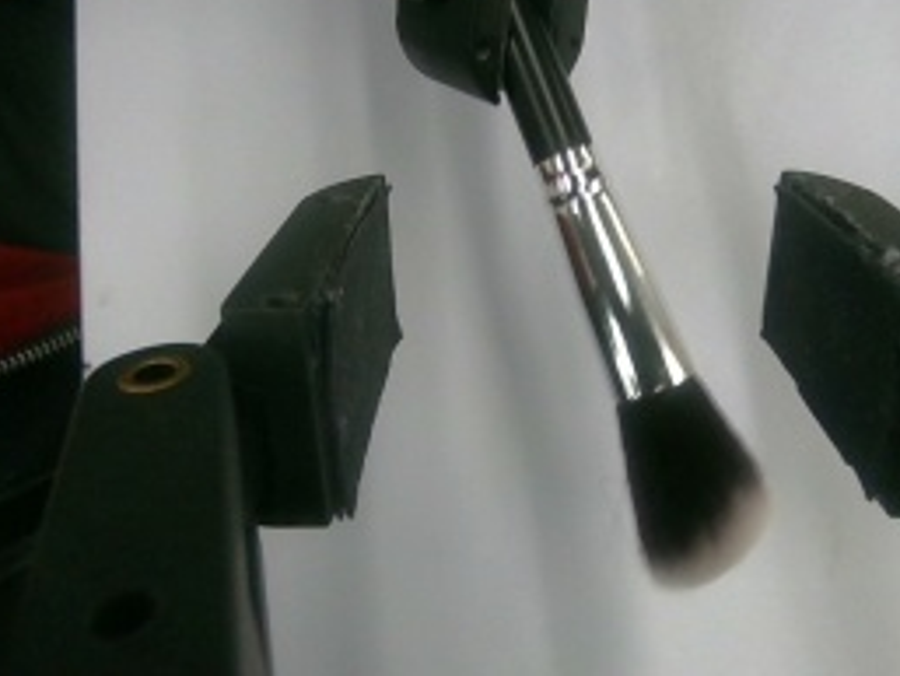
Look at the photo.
Q: Splitting the image down the middle and listing items per half, on which half's list, right or left, does the shiny metal ferrule appear?
A: right
Q: Someone sees this photo reflected in a mirror. Which half, right or left, should they look at to find the shiny metal ferrule?
A: left
